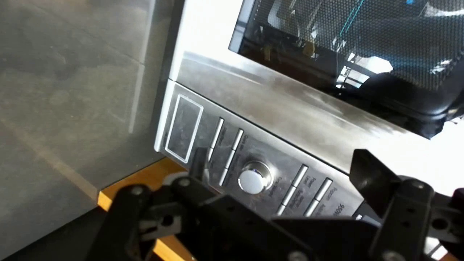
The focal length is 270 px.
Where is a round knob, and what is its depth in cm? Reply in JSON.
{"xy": [255, 178], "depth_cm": 22.8}
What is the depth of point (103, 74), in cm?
21.7
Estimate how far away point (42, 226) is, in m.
0.243
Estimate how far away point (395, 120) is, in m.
0.180
